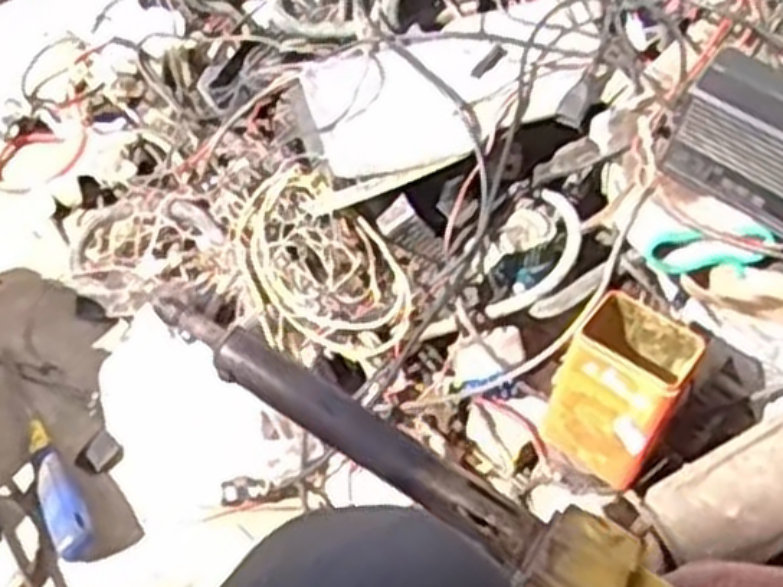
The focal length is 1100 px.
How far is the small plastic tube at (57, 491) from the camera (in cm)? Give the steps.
Opposite edges: (31, 420), (82, 561)
True size ≈ 12.1 cm
Size in the image = sqrt((82 - 31)^2 + (561 - 420)^2) = 150 px
Distance = focal length * true size / size in the image = 1100 * 12.1 / 150 = 88.7 cm
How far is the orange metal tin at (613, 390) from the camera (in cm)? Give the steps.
Opposite edges: (659, 312), (574, 469)
True size ≈ 14.4 cm
Size in the image = sqrt((659 - 574)^2 + (469 - 312)^2) = 179 px
Distance = focal length * true size / size in the image = 1100 * 14.4 / 179 = 88.5 cm
